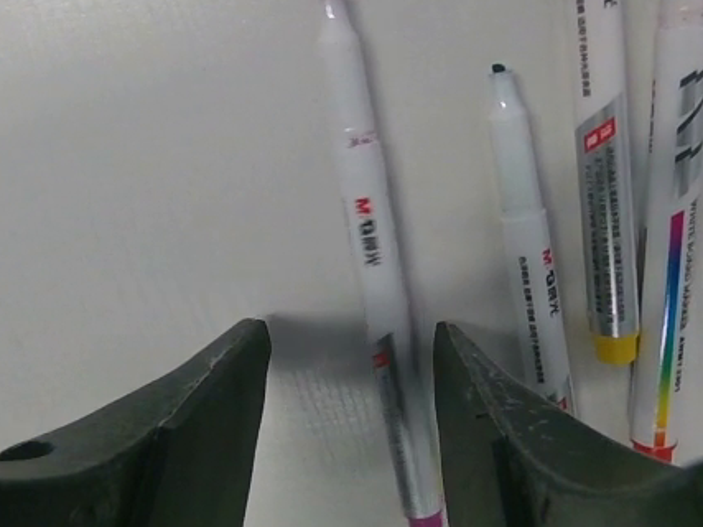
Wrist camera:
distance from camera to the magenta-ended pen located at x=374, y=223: 0.140m
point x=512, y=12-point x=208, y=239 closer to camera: point x=512, y=12
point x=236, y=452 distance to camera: 0.122m
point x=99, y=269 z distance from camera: 0.152m
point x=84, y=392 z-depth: 0.164m
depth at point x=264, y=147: 0.139m
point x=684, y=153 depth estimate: 0.125m
